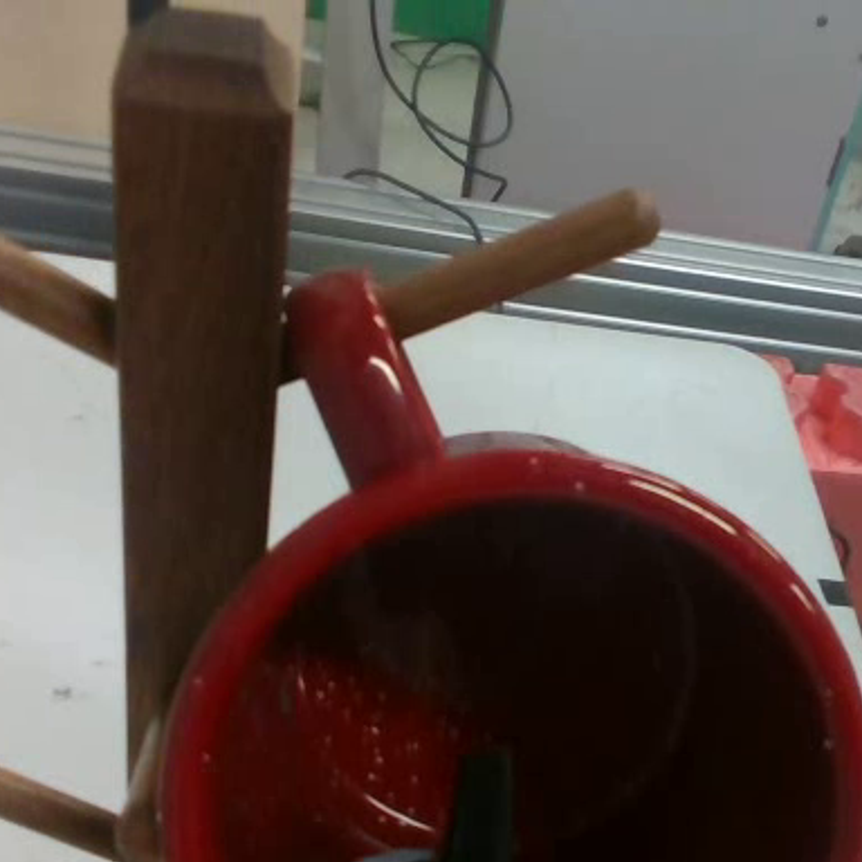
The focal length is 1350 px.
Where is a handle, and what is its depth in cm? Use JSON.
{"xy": [342, 346], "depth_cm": 19.9}
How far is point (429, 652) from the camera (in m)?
0.265
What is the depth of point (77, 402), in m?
0.637
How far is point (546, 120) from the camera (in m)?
1.136
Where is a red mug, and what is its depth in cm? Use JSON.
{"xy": [530, 595], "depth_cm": 25.8}
